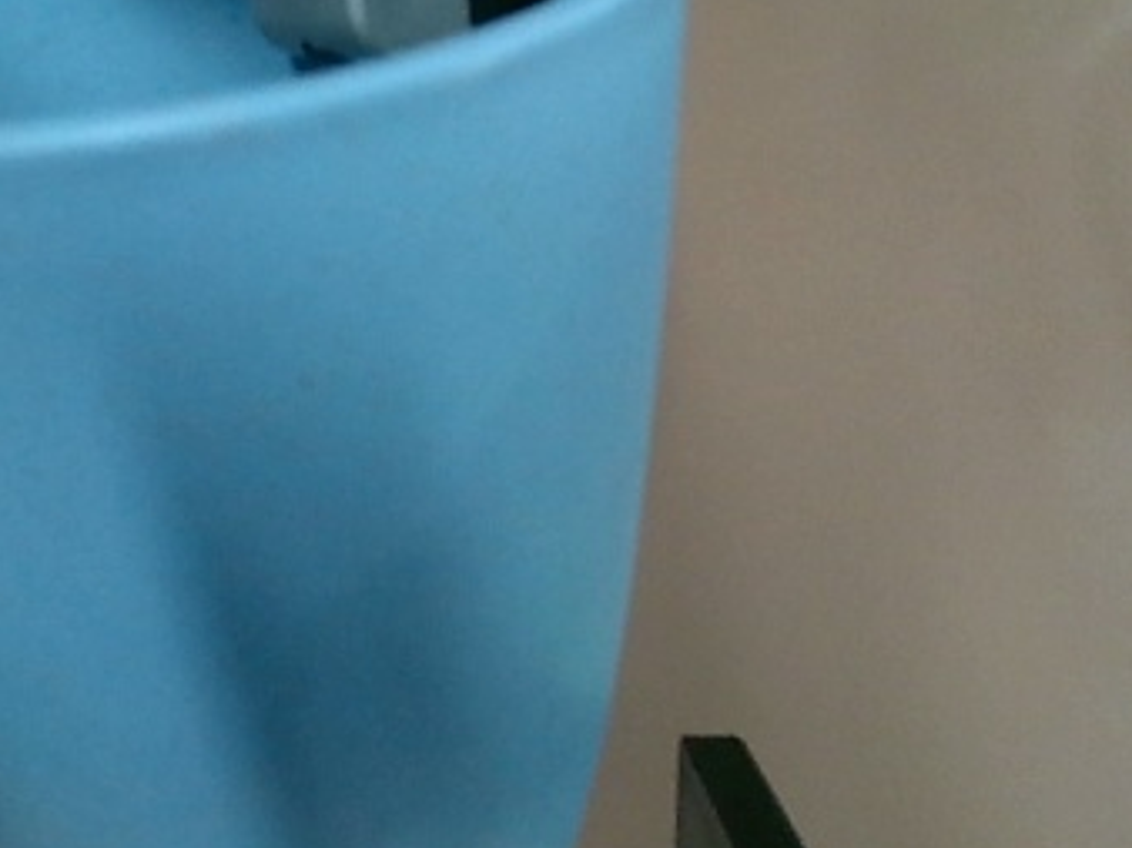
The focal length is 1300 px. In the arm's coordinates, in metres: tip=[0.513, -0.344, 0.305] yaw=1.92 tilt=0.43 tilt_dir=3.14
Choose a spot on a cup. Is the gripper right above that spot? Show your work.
Cup: at (205, 517)
Going straight down, the gripper lands at: (300, 757)
Gap right in the image ≈ -0.015 m
Gap up in the image ≈ 0.018 m
Image right, in the arm's axes = (cos(yaw), sin(yaw)) = (cos(1.92), sin(1.92)) = (-0.342, 0.940)
Image up, in the arm's axes = (-sin(yaw), cos(yaw)) = (-0.940, -0.342)
Move = gap right × image right + gap up × image up = -0.015 × (-0.342, 0.940) + 0.018 × (-0.940, -0.342) = (-0.012, -0.020) m
Target = tip + move = (0.513, -0.344) + (-0.012, -0.020) = (0.501, -0.364) m
Distance to move = √((-0.012)² + (-0.020)²) = 0.023 m
Lined up (within 0.02 m)? 0.023 ≥ 0.02, so no
